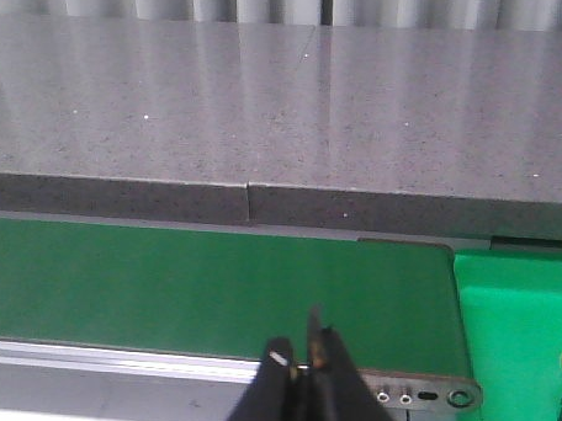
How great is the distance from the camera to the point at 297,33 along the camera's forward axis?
105.5 centimetres

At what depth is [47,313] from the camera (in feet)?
1.428

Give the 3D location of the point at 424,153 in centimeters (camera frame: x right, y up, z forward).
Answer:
(14.5, 5.8, 61.0)

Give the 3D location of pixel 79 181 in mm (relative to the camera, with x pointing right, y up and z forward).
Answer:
(-188, 27, 573)

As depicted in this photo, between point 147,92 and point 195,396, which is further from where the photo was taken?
point 147,92

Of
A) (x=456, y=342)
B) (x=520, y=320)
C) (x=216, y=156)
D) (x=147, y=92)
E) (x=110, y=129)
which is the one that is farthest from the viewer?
(x=147, y=92)

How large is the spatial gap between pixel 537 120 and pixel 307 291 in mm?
394

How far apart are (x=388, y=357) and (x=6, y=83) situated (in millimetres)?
657

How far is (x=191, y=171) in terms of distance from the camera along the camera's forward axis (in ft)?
1.898

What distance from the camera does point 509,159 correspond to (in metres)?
0.595

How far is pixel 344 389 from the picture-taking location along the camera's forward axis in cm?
9.0

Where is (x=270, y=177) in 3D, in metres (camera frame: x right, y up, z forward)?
(-0.010, 0.030, 0.566)

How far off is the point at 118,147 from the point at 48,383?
0.833 ft

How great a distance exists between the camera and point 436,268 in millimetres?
474

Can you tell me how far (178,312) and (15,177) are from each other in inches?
9.93

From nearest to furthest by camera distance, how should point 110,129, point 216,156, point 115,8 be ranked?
point 216,156
point 110,129
point 115,8

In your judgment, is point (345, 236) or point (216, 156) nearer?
point (345, 236)

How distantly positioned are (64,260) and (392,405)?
0.279 m

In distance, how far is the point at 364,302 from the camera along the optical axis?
17.36 inches

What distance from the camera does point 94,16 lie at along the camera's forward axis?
116.7 cm

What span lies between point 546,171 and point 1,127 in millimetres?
570

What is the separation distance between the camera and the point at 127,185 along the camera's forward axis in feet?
1.864

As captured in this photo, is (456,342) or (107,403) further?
(107,403)
